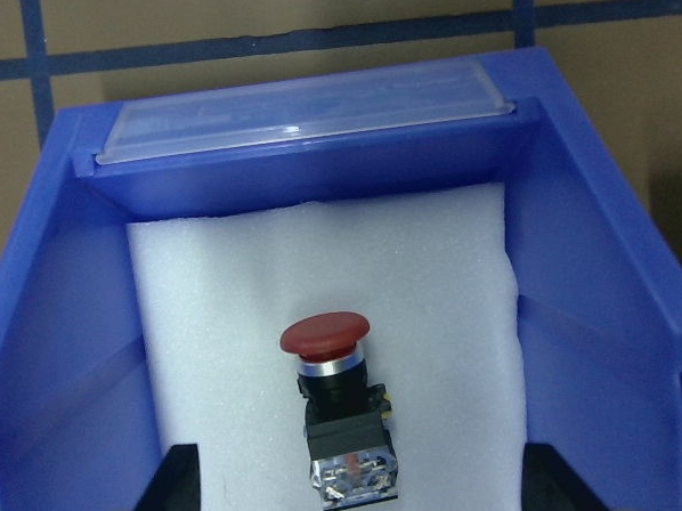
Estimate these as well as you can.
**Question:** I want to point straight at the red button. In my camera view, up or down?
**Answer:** up

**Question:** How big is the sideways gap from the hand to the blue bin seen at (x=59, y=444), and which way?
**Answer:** left: 3.9 inches

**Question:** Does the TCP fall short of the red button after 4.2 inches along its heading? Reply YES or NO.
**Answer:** NO

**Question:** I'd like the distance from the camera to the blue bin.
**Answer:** 6.8 inches

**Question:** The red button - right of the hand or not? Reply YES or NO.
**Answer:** NO

